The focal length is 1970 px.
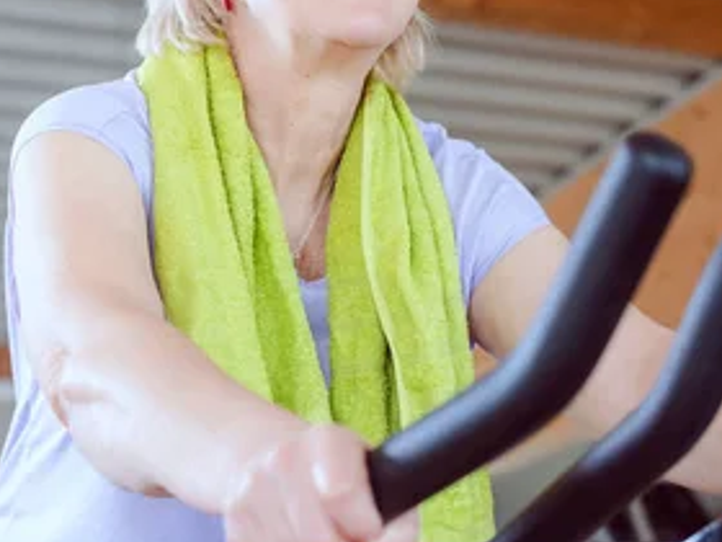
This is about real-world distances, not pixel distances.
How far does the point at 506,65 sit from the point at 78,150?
6587 millimetres

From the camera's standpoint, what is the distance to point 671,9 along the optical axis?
6.89m

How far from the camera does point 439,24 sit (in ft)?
23.6

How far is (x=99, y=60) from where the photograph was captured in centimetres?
733

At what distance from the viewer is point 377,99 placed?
1.62 meters

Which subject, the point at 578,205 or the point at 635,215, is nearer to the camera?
the point at 635,215

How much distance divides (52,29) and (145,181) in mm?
5884

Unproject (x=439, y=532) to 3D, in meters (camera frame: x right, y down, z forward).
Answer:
(0.06, 0.18, 1.39)

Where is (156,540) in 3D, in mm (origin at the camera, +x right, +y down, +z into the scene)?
(-136, 179, 1332)

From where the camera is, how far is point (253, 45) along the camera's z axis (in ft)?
5.20

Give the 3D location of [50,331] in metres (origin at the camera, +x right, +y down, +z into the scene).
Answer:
(-0.18, 0.04, 1.17)

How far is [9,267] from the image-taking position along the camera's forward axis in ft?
4.52

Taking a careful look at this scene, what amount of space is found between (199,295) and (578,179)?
743cm

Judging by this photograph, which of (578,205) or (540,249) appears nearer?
(540,249)

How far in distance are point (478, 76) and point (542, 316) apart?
280 inches

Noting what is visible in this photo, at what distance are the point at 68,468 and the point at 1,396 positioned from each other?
31.6 feet

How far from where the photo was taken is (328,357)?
58.6 inches

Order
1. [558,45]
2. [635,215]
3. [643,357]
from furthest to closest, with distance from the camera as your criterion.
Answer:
[558,45], [643,357], [635,215]

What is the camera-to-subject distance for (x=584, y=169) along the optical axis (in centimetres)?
869

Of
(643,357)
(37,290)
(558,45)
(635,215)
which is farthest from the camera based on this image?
(558,45)

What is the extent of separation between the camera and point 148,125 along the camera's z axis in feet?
4.67

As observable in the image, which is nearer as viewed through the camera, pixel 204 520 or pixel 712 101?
pixel 204 520

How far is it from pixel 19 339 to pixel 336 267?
0.26 metres
